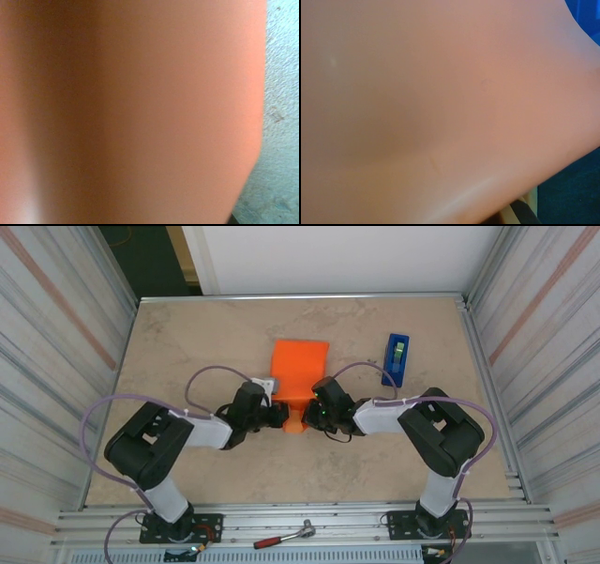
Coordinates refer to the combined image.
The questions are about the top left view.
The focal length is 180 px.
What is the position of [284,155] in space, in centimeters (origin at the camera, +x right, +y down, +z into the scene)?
(4.5, 1.5, 6.0)

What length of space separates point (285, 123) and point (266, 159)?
0.046 feet

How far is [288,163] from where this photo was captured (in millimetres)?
60

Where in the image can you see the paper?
(140,112)

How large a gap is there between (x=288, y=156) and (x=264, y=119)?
0.045 ft

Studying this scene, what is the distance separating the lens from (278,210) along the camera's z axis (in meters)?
0.063

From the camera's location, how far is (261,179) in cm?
6.5

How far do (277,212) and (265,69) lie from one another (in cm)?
5.0

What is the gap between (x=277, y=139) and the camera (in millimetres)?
61

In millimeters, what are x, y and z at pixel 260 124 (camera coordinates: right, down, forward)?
(47, 6, 77)

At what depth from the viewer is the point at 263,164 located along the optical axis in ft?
0.211

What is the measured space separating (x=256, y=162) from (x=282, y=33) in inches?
1.72

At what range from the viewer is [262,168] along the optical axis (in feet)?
0.212

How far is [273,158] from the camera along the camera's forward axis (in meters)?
0.062

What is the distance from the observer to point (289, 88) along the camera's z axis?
5.7cm
